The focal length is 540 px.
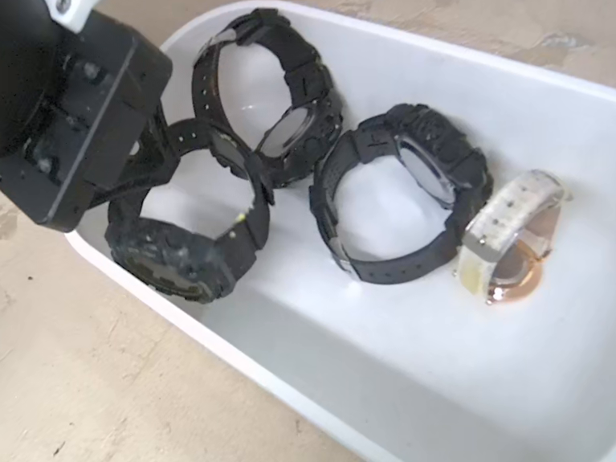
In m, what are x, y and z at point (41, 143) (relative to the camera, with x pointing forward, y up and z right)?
(0.172, 0.029, -0.091)

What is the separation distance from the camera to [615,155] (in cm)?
25.6

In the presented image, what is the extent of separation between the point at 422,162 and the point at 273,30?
0.10m

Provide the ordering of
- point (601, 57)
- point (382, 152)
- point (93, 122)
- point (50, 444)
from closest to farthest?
point (93, 122) → point (50, 444) → point (382, 152) → point (601, 57)

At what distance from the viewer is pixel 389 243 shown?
296mm

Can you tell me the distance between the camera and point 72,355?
10.80 inches

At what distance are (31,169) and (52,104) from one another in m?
0.02

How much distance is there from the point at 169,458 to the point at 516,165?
20.5 cm

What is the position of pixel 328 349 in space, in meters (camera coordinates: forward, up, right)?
(0.269, -0.053, 0.008)

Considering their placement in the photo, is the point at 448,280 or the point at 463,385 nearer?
the point at 463,385

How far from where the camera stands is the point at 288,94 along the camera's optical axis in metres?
0.33

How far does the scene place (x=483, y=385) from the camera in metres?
0.26

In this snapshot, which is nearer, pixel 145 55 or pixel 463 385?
pixel 145 55

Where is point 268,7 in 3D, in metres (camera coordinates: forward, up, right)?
(0.295, 0.109, -0.023)

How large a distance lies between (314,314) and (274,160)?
0.08m

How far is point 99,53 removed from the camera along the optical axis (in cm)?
17.2

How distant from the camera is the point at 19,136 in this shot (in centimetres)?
17.0

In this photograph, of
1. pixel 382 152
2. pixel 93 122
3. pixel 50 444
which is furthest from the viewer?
pixel 382 152

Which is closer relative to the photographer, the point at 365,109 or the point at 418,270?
the point at 418,270

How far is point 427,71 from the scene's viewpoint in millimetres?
279

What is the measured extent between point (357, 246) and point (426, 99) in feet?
0.24

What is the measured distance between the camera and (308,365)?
0.27m

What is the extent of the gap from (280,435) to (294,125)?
15.0cm
